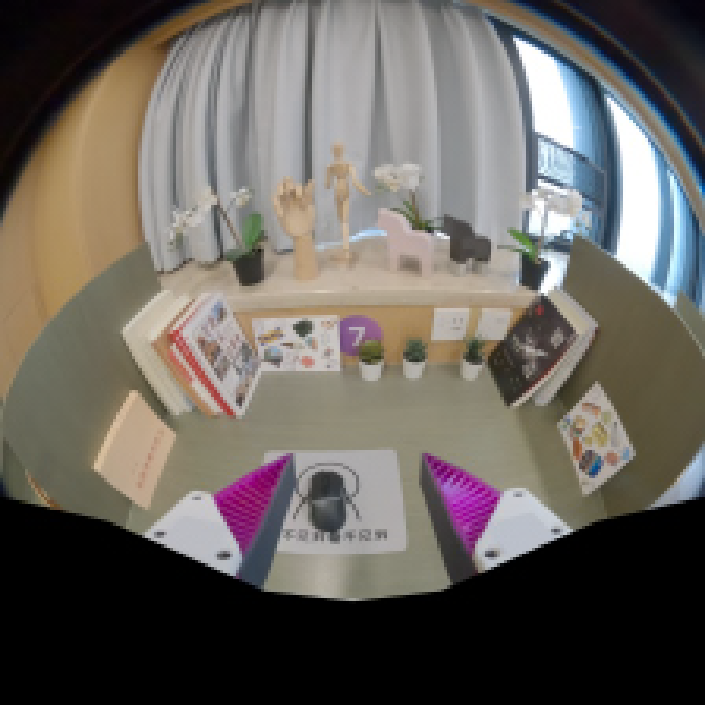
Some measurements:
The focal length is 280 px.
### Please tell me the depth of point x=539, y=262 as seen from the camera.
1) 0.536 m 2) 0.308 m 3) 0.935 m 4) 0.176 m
1)

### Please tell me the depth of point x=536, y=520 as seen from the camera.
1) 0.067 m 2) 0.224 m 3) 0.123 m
1)

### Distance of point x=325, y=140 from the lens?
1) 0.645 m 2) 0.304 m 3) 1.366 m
1)

